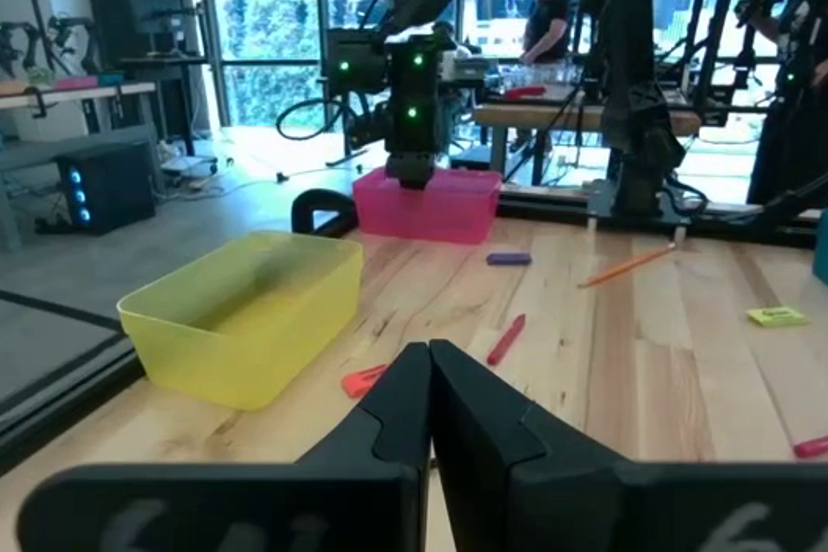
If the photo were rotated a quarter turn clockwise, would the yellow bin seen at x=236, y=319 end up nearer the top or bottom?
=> Top
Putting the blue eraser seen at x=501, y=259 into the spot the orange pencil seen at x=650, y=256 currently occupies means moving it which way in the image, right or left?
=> Right
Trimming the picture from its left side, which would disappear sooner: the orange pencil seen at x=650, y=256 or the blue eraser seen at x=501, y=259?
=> The blue eraser
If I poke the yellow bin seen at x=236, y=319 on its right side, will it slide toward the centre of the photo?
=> No
